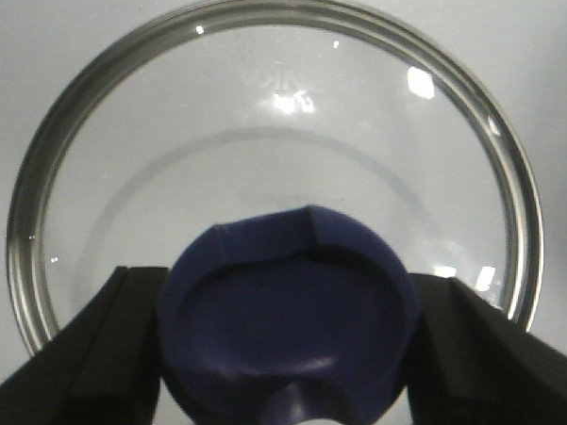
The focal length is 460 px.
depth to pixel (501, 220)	21.1 centimeters
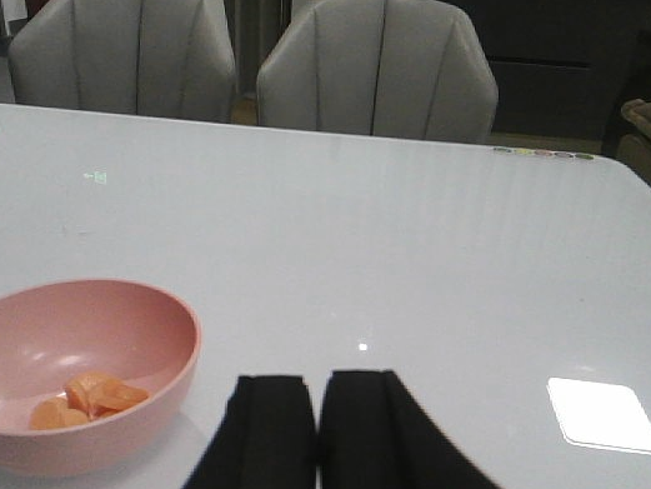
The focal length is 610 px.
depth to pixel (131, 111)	137.0 centimeters
